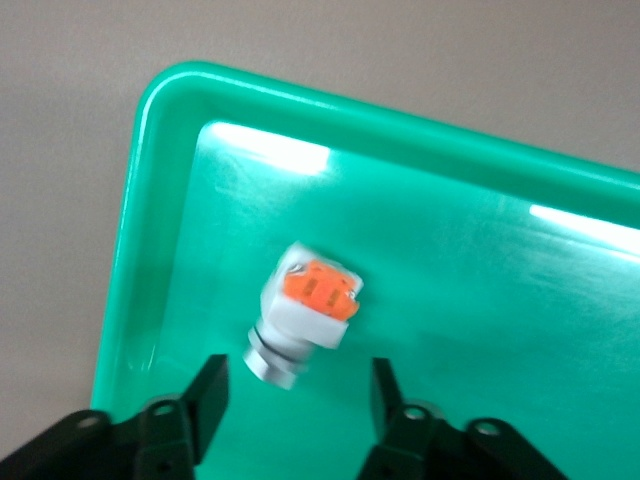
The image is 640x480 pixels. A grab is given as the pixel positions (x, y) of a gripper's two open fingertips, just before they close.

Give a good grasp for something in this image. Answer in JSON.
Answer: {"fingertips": [[250, 274], [353, 336]]}

